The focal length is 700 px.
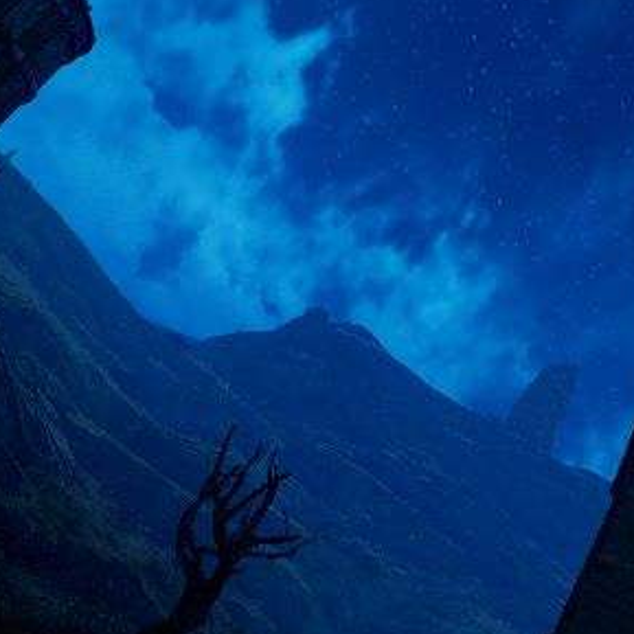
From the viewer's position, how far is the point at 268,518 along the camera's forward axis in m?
69.1

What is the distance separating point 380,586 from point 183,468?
90.8 feet

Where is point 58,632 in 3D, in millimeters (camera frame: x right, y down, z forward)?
(-6364, 7910, 17881)

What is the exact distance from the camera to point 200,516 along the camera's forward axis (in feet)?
181

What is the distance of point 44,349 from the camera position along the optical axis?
55.8 meters

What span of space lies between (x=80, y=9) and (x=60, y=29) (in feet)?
1.38

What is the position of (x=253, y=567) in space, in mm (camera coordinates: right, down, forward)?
(-4929, 20373, 56952)

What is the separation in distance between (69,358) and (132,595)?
35.5 m

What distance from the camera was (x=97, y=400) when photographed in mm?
63416

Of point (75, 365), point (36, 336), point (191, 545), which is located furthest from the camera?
point (75, 365)

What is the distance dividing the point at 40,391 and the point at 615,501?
145 ft

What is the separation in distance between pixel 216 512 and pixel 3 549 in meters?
9.22

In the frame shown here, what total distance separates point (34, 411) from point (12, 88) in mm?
28199

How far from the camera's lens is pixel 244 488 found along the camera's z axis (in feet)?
207

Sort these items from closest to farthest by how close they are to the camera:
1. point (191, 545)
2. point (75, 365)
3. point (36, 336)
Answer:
point (191, 545)
point (36, 336)
point (75, 365)

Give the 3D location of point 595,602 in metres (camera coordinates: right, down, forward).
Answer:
(4.83, 4.94, 11.62)

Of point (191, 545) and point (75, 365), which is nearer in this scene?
point (191, 545)

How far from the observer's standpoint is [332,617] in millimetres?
64828

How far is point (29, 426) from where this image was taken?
3385 centimetres

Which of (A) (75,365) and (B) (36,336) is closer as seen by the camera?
(B) (36,336)

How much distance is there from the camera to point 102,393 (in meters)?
65.3

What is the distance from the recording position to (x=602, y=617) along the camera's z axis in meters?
11.5
